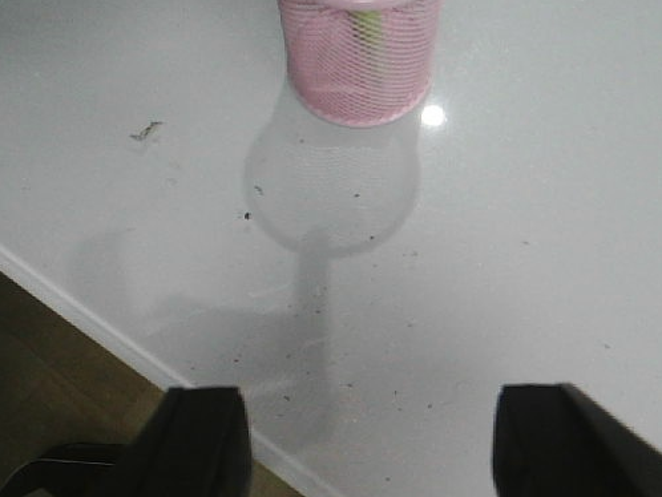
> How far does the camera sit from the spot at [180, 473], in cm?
~8.8cm
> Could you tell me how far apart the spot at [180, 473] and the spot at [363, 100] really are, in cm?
~27.3cm
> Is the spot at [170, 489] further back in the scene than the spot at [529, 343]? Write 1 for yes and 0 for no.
0
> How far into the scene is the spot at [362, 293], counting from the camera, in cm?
~32.4cm
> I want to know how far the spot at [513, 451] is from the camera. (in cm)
~9.9cm
